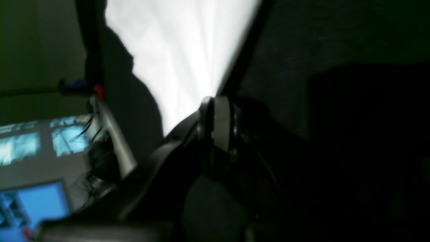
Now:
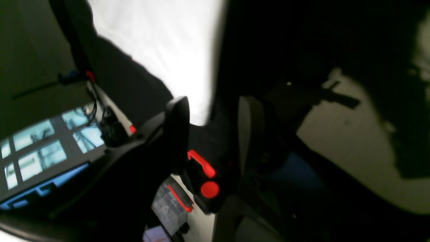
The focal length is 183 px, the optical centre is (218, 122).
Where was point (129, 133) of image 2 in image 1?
[123, 169]
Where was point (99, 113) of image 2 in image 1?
[93, 129]
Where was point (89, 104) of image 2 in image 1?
[85, 115]
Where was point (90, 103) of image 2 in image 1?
[86, 115]
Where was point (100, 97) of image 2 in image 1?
[100, 114]
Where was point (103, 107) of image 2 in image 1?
[100, 125]
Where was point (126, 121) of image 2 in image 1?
[125, 156]
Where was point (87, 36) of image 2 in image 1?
[113, 47]
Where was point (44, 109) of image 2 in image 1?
[28, 110]
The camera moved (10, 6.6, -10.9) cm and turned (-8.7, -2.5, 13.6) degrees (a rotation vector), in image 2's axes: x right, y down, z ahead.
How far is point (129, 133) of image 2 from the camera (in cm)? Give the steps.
Same point in image 1: (123, 169)
Lens distortion: small
Without the rotation = (123, 169) rotated by (8.7, 2.5, -13.6) degrees = (146, 159)
Shift in y = 159 - 133 = 26 px
Pixels from centre = 159 - 122 = 37 px
Depth = (focal length * move down - pixels from centre * move ahead) / shift = (183 * 6.6 - 37 * (-10.9)) / 26 = (1207.8 - (-403.3)) / 26 = 1611.1 / 26 = 62.0 cm
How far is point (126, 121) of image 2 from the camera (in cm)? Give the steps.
Same point in image 1: (125, 156)
Lens distortion: small
Without the rotation = (125, 156) rotated by (8.7, 2.5, -13.6) degrees = (144, 147)
Shift in y = 147 - 121 = 26 px
Pixels from centre = 147 - 122 = 25 px
Depth = (focal length * move down - pixels from centre * move ahead) / shift = (183 * 6.6 - 25 * (-10.9)) / 26 = (1207.8 - (-272.5)) / 26 = 1480.3 / 26 = 56.9 cm
